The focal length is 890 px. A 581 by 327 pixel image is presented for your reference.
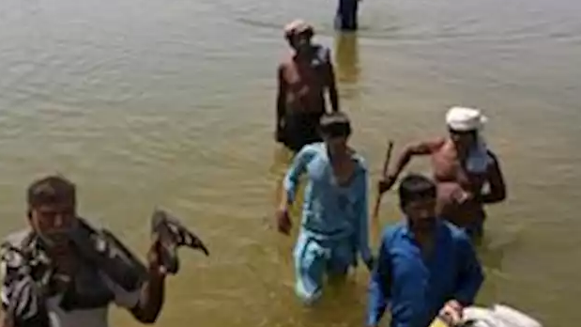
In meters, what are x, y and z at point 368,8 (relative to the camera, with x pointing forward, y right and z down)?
(22.56, 1.98, -3.92)

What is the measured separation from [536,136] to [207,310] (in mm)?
5796

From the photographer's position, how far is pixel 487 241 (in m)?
7.38

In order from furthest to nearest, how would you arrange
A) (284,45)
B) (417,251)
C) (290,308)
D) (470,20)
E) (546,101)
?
(470,20), (284,45), (546,101), (290,308), (417,251)

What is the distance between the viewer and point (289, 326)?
6010 millimetres

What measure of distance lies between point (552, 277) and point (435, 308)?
2227 mm

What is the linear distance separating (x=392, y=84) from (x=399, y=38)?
4638 millimetres

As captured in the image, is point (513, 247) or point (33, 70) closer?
point (513, 247)

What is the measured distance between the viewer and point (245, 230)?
767 cm

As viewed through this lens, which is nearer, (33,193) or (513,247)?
(33,193)

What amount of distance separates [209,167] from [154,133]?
1.46m

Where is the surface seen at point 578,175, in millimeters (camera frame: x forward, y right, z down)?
(9155, 2945, 118)

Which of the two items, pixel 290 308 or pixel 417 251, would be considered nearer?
pixel 417 251

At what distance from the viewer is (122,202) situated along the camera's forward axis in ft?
27.6

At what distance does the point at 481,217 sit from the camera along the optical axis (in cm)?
661

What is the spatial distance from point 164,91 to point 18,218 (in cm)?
515

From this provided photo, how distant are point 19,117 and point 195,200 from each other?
394 centimetres

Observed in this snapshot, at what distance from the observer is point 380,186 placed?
21.2 feet

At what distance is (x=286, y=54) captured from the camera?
53.6 feet

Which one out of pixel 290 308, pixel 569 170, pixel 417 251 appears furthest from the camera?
pixel 569 170

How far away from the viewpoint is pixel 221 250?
7250 mm

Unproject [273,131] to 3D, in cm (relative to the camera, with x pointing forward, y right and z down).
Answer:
(1077, -20, -39)

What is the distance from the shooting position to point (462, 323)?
4741 millimetres
